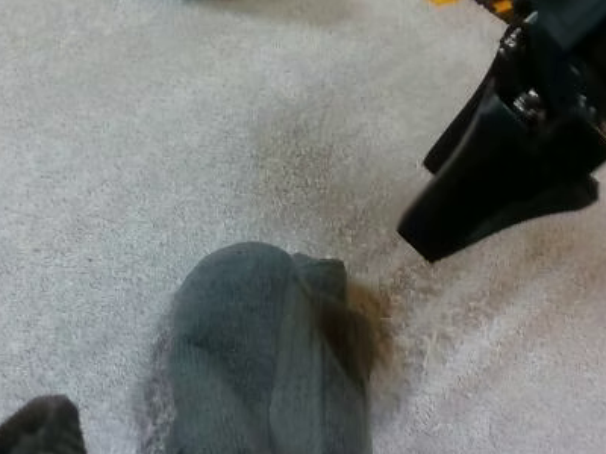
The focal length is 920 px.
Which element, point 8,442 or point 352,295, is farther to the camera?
point 352,295

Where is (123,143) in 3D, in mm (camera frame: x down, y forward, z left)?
(-48, 524, 102)

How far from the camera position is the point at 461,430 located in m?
0.451

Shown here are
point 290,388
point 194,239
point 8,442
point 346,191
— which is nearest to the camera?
point 8,442

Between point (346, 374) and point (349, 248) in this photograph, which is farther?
point (349, 248)

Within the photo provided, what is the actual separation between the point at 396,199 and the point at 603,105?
25.8cm

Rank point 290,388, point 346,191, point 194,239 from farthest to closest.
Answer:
point 346,191
point 194,239
point 290,388

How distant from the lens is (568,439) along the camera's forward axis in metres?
0.465

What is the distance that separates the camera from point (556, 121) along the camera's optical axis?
0.288 m

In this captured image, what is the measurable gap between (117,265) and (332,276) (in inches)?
4.33

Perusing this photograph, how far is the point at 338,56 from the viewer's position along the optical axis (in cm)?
63.0

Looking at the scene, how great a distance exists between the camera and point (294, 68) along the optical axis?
0.608 metres

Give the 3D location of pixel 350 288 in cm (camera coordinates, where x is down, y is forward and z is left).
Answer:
(3.3, 49.4, -2.6)

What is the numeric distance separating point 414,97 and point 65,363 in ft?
1.013

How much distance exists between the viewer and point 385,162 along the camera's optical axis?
1.869 ft

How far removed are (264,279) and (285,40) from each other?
0.218m

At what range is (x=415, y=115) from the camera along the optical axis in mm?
608

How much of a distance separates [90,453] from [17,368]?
52mm

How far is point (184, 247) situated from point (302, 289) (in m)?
0.067

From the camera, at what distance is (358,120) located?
1.935 ft

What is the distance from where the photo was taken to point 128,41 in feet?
1.915

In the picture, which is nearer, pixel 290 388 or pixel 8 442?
pixel 8 442

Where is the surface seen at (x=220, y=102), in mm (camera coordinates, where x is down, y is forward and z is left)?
(-77, 568, 51)
